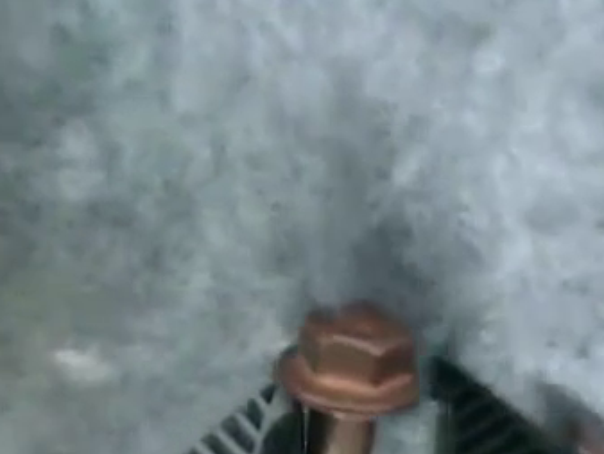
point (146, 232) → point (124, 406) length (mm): 29
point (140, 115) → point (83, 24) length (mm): 13
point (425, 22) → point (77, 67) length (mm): 45
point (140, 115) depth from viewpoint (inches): 4.4
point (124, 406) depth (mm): 126
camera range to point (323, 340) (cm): 10.5
